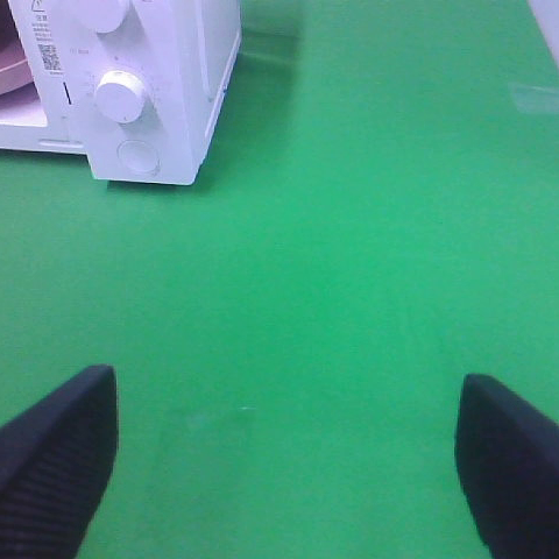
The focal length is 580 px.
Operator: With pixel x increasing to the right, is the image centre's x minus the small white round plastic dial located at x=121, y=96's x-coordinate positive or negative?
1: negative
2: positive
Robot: 2
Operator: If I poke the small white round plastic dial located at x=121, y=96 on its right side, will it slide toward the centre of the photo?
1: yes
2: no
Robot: 2
